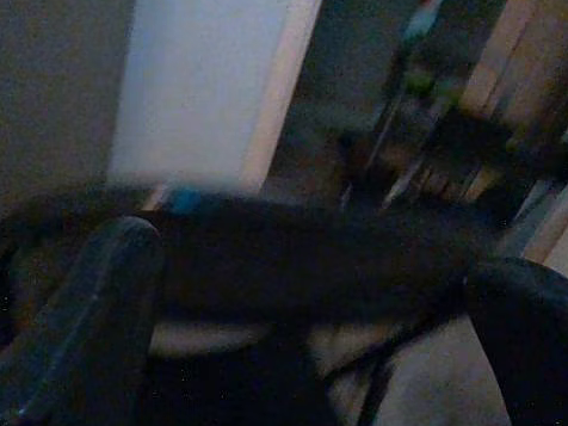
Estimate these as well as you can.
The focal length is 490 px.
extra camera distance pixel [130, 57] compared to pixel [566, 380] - 86.0 cm
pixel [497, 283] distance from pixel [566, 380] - 2.2 cm
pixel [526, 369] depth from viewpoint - 8.1 cm
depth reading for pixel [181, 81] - 94.7 cm
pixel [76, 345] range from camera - 6.3 cm
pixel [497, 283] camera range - 9.0 cm
